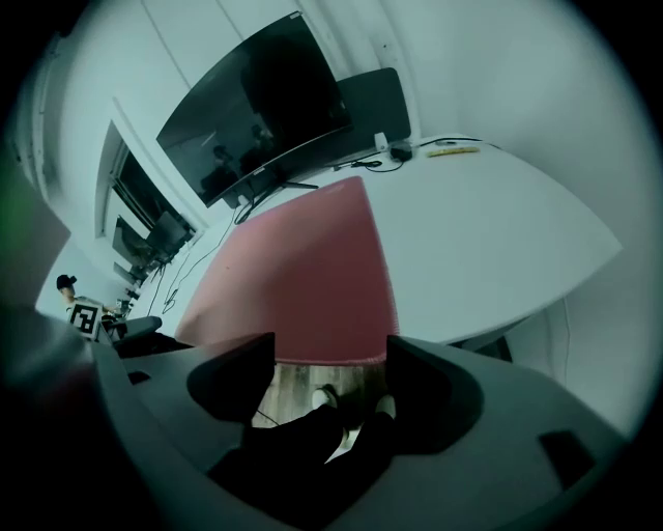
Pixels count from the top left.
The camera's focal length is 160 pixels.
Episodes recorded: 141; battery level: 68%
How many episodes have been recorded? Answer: 141 episodes have been recorded.
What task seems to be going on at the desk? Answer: No clear task is under way yet, as the gripper is empty and held open over the edge of the desk.
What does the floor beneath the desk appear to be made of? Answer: Wood or wood-look planks
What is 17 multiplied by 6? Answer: 17 multiplied by 6 is 102.
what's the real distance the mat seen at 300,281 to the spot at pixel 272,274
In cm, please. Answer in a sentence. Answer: A straight line from the mat seen at 300,281 to the spot at pixel 272,274 would be 6.4 cm long.
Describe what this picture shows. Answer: A wide-angle view from a gripper shows a white desk with a pink mat, a monitor and some cables, with a person in a dark cap off to the left.
